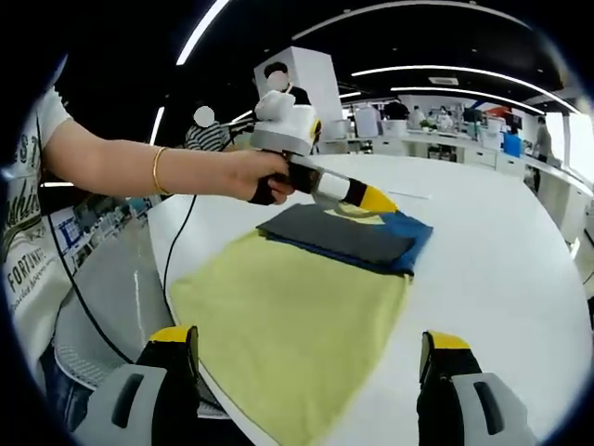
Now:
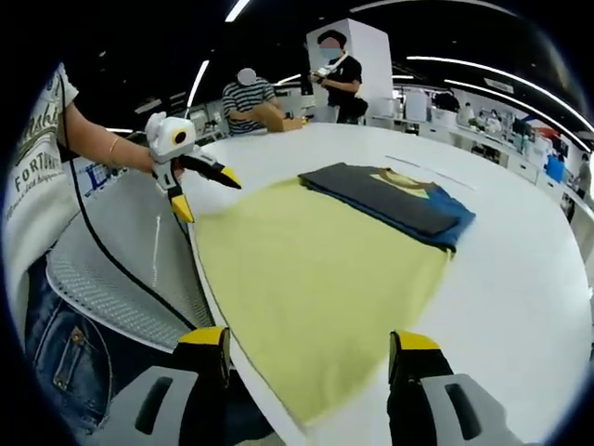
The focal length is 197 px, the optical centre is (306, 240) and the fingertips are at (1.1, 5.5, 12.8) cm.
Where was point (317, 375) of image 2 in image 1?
[300, 413]
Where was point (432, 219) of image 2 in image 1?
[387, 247]
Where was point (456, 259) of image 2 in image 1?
[415, 282]
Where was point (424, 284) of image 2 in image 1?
[385, 316]
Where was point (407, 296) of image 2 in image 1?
[370, 331]
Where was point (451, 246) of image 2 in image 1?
[408, 271]
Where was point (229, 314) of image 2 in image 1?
[215, 371]
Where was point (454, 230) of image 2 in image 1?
[411, 252]
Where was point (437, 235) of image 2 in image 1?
[394, 262]
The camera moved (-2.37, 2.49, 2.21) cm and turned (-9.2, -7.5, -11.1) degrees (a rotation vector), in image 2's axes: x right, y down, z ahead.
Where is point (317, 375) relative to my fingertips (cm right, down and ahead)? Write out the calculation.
Same point in image 1: (300, 413)
Lens distortion: too large to triangulate
Depth: about 12.5 cm
Right of the camera: about 0.9 cm
Down from the camera: about 10.4 cm
From the fingertips = (right, down, depth) - fingertips = (0.9, 10.4, 12.5) - (1.1, 5.5, 12.8) = (-0.2, 4.9, -0.3) cm
Between the fingers? no
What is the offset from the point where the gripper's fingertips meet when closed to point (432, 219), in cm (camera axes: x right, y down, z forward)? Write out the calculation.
Same point in image 1: (387, 247)
Lens distortion: too large to triangulate
Depth: about 25.4 cm
Right of the camera: about 19.0 cm
Down from the camera: about -3.1 cm
From the fingertips = (right, down, depth) - fingertips = (19.0, -3.1, 25.4) - (1.1, 5.5, 12.8) = (17.9, -8.6, 12.6) cm
Between the fingers? no
